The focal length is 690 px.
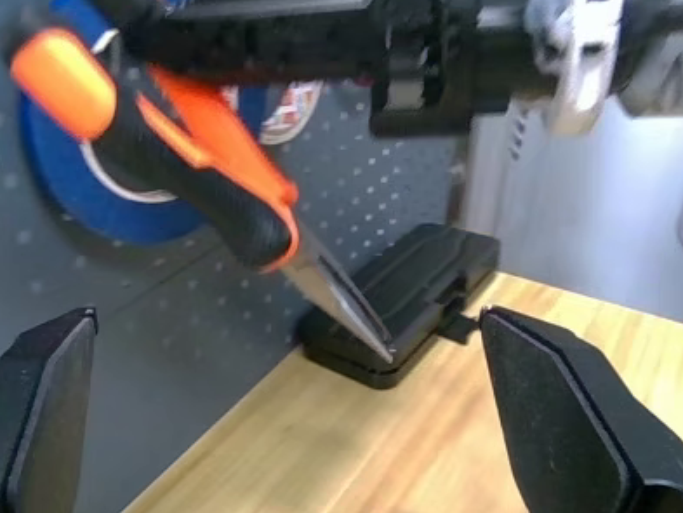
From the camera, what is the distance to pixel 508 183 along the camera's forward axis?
1.089 m

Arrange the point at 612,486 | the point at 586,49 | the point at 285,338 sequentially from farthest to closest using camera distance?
the point at 285,338 > the point at 586,49 > the point at 612,486

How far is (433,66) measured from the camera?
0.197 metres

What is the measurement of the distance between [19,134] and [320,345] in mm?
288

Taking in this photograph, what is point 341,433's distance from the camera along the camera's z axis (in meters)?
0.450

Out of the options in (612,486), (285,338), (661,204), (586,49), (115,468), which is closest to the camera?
(612,486)

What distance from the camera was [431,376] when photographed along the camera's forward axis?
512 millimetres

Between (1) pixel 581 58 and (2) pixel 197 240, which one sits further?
(2) pixel 197 240

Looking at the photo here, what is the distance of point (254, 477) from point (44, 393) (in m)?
0.339

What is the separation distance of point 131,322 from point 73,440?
0.238 metres

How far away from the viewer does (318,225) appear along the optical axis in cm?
49.8

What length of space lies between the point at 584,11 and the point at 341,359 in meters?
0.346

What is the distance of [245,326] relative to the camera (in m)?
0.440

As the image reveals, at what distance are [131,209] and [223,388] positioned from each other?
0.175 meters

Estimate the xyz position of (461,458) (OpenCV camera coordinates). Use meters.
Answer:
(0.077, 0.131, 0.444)

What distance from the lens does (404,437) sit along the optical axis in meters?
0.456

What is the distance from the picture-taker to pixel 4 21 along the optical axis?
0.776 feet

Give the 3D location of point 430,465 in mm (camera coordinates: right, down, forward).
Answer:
(56, 133, 435)

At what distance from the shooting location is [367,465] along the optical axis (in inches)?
16.96

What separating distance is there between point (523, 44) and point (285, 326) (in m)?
0.324

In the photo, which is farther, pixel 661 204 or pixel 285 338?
pixel 661 204

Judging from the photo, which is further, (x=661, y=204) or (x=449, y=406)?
(x=661, y=204)

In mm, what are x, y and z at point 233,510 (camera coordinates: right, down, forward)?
(-64, 150, 390)
